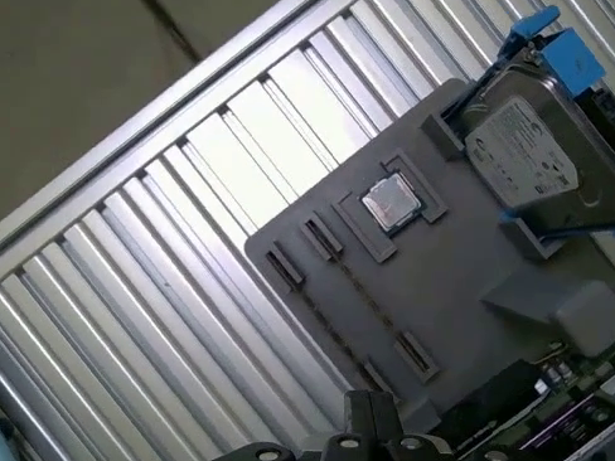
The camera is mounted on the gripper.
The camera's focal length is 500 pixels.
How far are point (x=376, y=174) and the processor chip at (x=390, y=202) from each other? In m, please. 0.024
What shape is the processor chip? Roughly square
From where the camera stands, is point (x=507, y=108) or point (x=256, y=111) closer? point (x=507, y=108)
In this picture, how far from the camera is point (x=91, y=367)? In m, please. 0.384
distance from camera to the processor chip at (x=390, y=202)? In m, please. 0.356
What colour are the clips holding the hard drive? Blue
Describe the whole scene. A grey fixture lies on a ribbed metallic surface, holding a small processor chip and several narrow slots with thin strips in them. A hard drive sits in a holder at the upper right, and part of a circuit board shows at the lower right. Black gripper parts are visible at the bottom edge, and a plain dull floor or surface fills the upper left.
